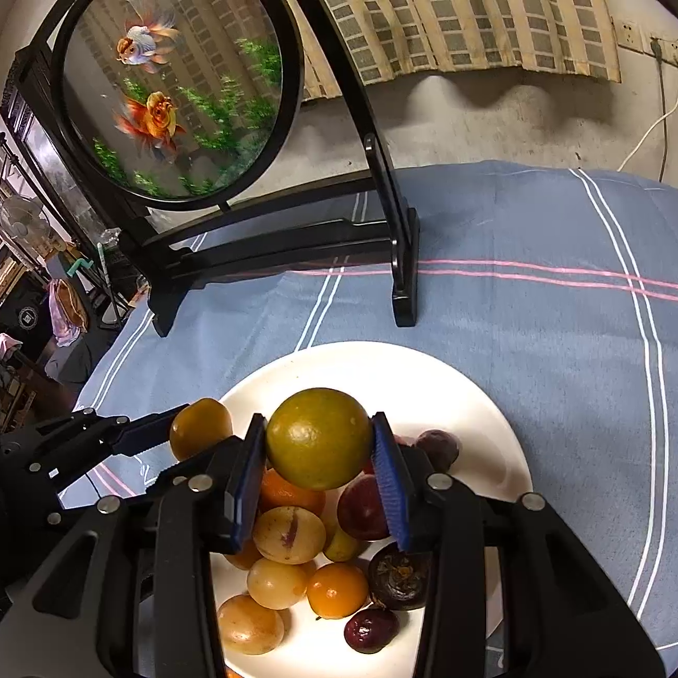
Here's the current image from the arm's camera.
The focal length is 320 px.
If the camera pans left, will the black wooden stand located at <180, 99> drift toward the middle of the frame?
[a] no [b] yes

b

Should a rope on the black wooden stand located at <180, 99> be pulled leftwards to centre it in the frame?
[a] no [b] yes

a

